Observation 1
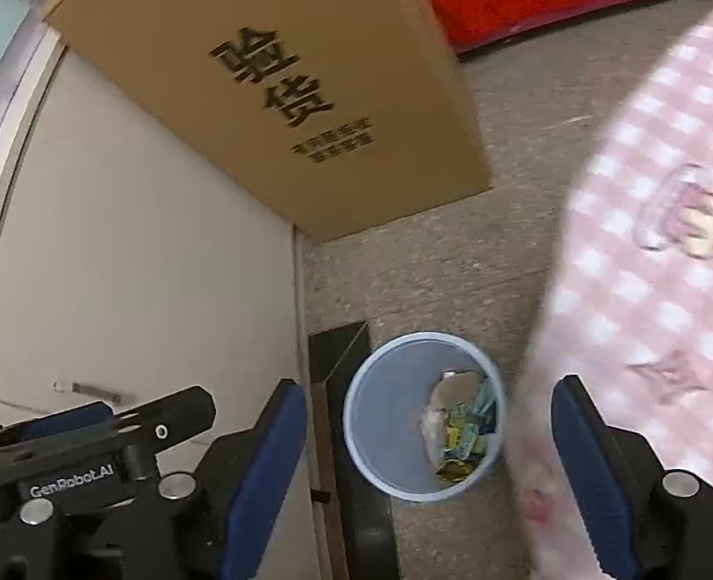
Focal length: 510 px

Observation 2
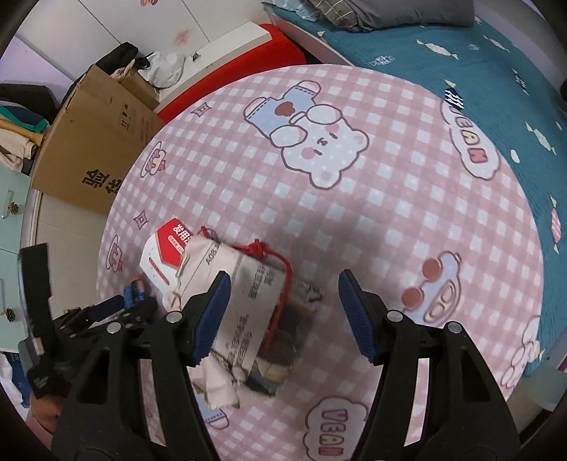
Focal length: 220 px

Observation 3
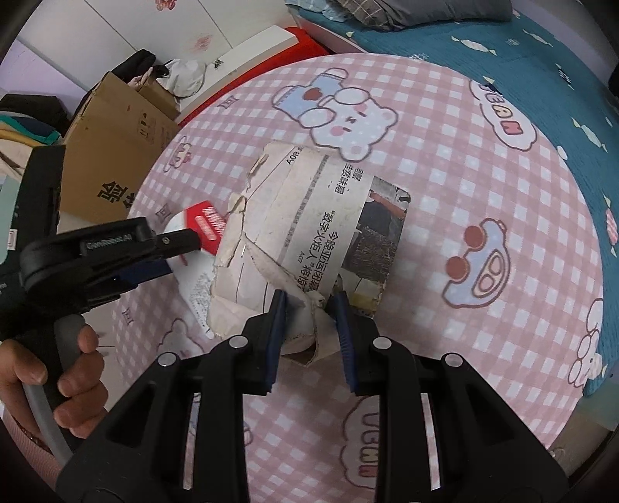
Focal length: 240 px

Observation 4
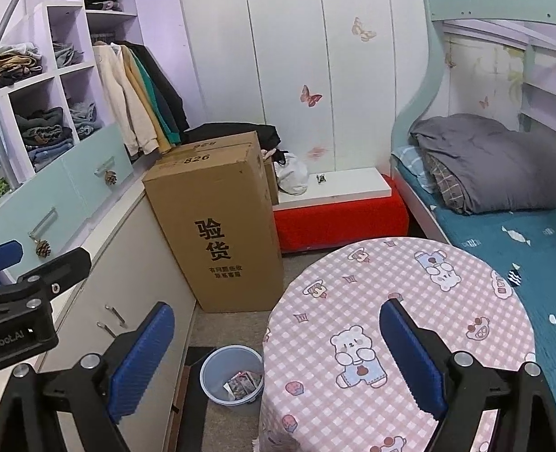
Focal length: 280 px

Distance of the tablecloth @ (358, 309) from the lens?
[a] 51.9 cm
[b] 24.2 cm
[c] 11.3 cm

a

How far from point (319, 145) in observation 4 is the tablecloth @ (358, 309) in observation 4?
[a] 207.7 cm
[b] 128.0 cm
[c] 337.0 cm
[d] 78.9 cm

b

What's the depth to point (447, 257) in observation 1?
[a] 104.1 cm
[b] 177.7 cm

a

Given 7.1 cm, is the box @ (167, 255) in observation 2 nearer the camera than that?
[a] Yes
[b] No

b

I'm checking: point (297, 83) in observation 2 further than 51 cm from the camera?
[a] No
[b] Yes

a

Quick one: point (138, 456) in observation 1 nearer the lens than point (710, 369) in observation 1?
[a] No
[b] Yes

b

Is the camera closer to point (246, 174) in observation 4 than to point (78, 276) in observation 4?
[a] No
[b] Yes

a

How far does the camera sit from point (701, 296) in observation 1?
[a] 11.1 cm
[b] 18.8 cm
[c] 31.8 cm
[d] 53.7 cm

b

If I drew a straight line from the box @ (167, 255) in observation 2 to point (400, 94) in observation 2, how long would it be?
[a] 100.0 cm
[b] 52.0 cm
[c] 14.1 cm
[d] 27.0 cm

d

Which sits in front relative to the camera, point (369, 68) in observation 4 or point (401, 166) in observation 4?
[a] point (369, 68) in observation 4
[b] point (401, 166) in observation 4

a

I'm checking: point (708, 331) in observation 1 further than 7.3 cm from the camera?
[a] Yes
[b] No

a

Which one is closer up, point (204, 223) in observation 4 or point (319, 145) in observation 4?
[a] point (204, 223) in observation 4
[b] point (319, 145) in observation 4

a

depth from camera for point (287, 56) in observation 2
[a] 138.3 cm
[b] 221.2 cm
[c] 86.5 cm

c

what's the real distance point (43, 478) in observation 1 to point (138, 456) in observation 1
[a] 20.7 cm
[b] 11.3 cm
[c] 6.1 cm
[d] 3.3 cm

d

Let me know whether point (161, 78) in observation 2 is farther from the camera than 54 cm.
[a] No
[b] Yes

b

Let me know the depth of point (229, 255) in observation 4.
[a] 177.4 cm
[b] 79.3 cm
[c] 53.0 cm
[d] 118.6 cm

d

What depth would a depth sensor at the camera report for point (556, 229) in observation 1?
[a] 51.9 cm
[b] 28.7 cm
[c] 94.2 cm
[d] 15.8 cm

c

